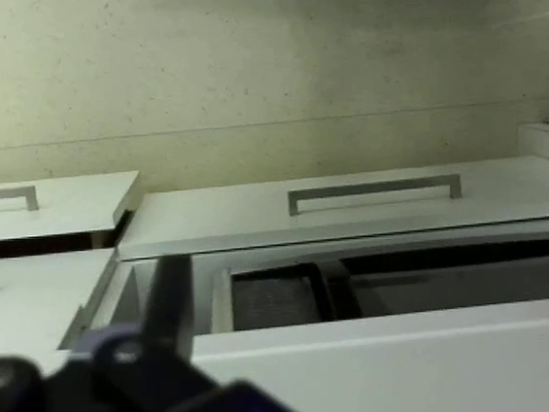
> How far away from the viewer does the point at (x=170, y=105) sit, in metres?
1.30
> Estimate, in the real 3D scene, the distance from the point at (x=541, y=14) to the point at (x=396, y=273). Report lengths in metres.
0.74
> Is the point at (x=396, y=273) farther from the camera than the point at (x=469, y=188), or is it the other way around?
point at (x=469, y=188)
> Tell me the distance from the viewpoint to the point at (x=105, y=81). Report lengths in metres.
1.28
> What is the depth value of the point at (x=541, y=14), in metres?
1.33
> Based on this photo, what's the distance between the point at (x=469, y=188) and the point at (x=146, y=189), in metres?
0.59
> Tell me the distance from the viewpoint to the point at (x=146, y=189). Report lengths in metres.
1.33
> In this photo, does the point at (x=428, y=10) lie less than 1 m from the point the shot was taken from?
no
